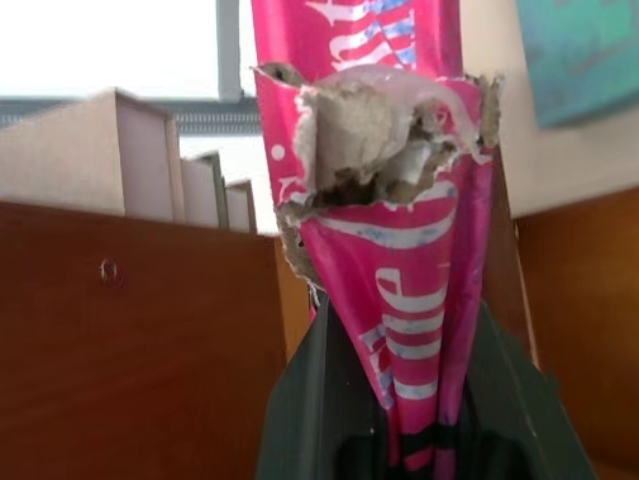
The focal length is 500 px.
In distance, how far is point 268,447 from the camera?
0.061 meters

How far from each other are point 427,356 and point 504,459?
0.052 feet

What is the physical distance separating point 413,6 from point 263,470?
0.197 ft

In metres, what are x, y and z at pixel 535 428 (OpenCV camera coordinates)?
(0.027, 0.023, 0.059)

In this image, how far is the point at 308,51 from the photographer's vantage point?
0.069m

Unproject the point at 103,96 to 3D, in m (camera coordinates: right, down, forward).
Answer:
(-0.087, -0.058, 0.205)

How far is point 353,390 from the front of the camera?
0.212 ft

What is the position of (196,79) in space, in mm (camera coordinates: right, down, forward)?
(-161, -213, 667)

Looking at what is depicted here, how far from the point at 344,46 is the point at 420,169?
2.3 cm

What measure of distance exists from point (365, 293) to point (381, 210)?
0.42 inches

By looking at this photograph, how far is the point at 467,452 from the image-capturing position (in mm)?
62

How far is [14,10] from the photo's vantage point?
58.9 centimetres

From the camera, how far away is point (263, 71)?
0.223 feet

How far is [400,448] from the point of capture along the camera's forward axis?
0.211 ft

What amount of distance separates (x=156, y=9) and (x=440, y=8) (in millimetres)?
662

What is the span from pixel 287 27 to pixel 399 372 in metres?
0.049

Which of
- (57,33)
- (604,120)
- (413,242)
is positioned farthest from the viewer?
(57,33)

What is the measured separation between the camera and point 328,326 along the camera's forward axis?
73mm

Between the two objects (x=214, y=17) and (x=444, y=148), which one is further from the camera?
(x=214, y=17)

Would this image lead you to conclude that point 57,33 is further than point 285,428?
Yes

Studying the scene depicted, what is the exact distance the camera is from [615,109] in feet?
0.866

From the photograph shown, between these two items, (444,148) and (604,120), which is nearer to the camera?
(444,148)

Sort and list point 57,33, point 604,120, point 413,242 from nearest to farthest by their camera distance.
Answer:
point 413,242, point 604,120, point 57,33
